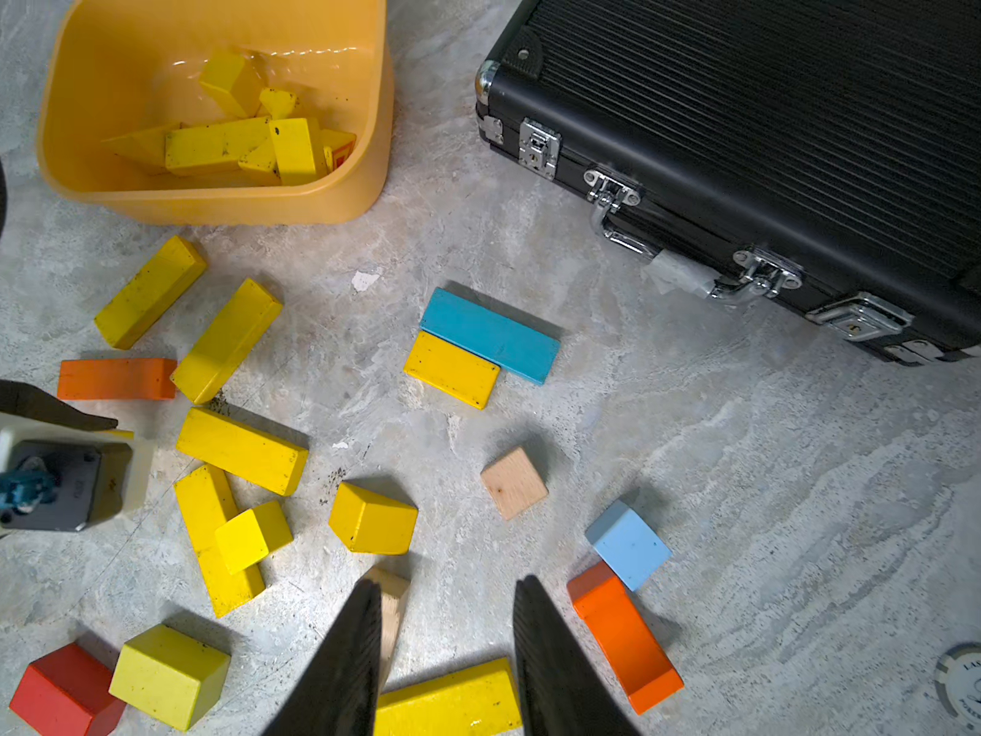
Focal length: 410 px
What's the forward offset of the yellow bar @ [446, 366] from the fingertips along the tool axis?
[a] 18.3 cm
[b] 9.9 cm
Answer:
a
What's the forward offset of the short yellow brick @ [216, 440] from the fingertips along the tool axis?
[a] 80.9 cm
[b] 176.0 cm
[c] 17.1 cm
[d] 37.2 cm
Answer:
c
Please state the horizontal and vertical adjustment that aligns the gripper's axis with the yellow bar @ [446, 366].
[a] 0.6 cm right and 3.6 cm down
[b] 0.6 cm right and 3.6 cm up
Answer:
a
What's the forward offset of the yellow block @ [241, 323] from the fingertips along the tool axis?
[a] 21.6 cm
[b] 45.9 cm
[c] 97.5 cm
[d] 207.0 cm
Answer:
a
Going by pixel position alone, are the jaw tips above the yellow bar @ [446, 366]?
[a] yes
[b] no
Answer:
b
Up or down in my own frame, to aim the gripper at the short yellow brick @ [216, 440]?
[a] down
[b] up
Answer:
a
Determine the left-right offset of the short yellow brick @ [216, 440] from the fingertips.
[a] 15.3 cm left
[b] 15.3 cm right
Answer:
a
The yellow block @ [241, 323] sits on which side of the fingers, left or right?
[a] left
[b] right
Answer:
a
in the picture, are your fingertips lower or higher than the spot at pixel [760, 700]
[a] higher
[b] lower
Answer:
a
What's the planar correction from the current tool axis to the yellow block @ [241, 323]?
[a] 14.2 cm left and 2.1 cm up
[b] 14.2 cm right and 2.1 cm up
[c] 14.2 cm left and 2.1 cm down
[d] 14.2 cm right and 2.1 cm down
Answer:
c
